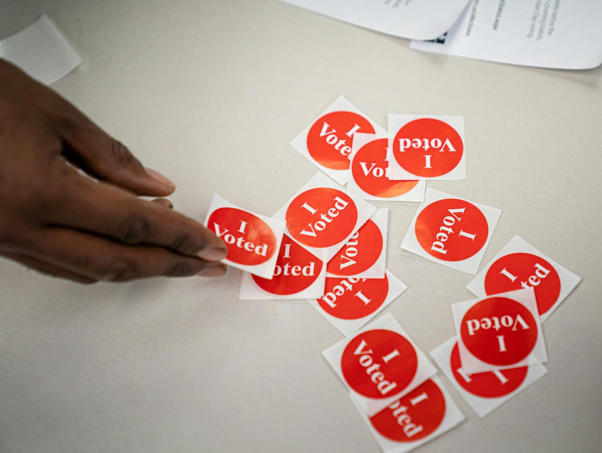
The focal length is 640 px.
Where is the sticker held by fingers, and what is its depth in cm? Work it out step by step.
Location: (245, 237)
Edge pixels: (211, 204), (275, 265)
Apparent size = sqrt((275 - 211)^2 + (265 - 204)^2) = 88 px
Real size: about 4.6 cm
Distance from the camera = focal length * real size / apparent size = 640 * 4.6 / 88 = 33.5 cm
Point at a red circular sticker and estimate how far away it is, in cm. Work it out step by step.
Location: (499, 330)
Edge pixels: (461, 325), (536, 338)
Apparent size = sqrt((536 - 461)^2 + (338 - 325)^2) = 76 px
Real size: about 3.8 cm
Distance from the camera = focal length * real size / apparent size = 640 * 3.8 / 76 = 32.0 cm
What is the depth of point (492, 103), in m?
0.37
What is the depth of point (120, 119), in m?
0.38
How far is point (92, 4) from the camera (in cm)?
41.3
